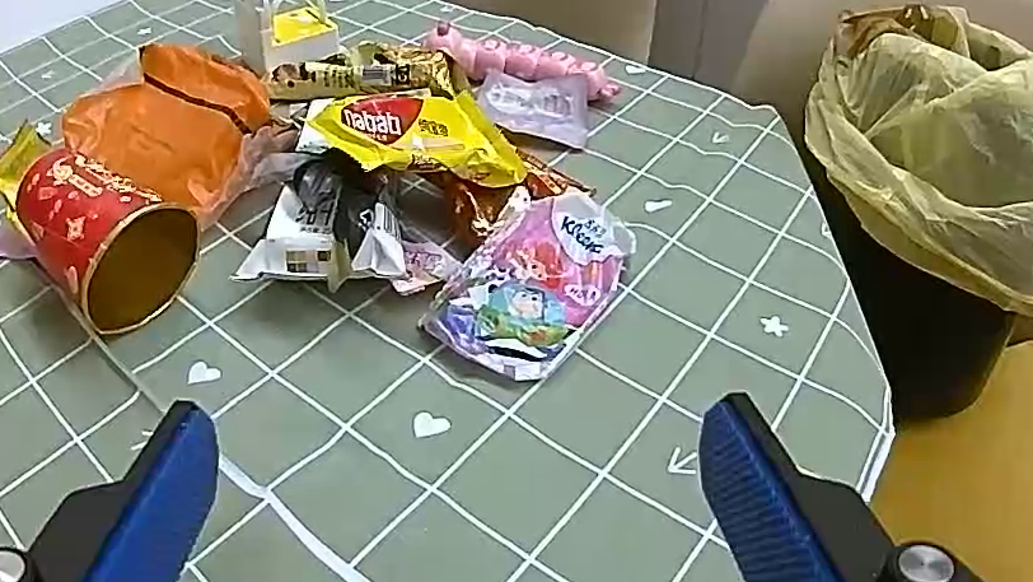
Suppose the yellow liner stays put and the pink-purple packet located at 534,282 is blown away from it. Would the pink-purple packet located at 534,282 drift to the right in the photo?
no
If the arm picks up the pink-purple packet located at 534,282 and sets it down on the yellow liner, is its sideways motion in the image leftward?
no
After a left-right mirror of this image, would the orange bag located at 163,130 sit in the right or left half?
right
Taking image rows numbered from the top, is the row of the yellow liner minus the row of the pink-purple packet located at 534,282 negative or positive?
negative
